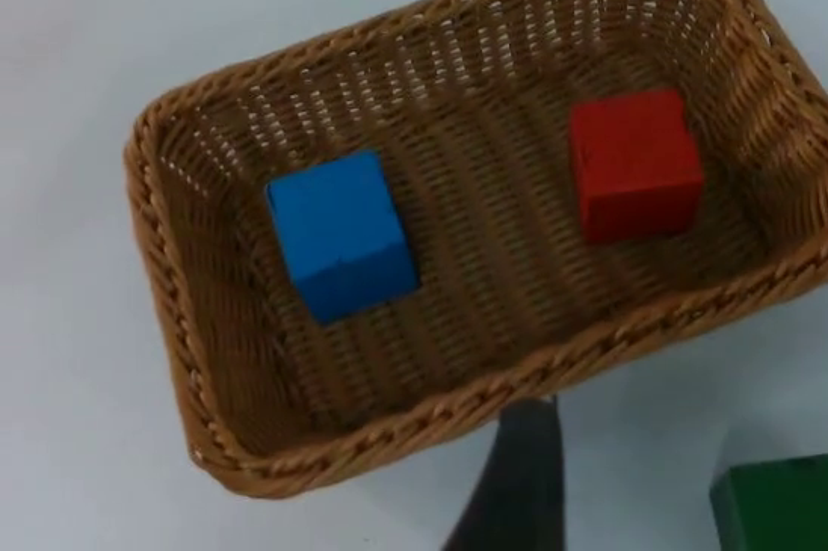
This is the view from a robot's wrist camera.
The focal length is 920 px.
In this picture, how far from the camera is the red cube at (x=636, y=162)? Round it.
39 cm
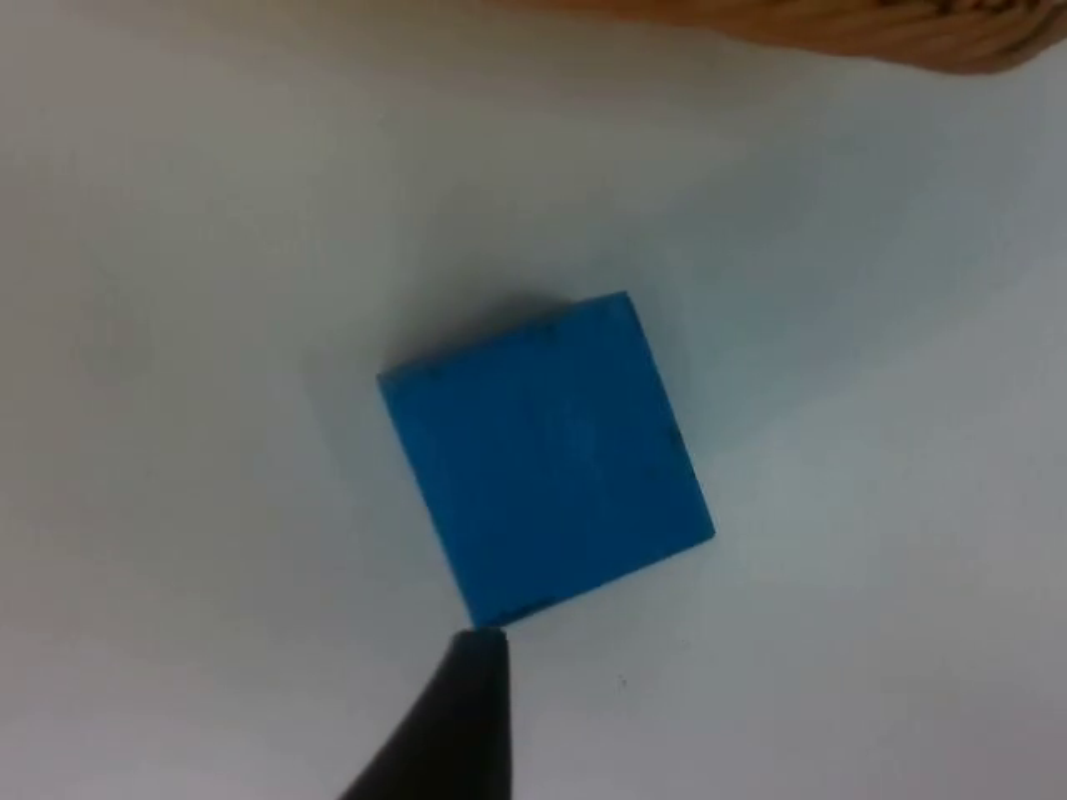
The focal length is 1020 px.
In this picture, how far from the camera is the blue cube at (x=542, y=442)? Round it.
18 cm
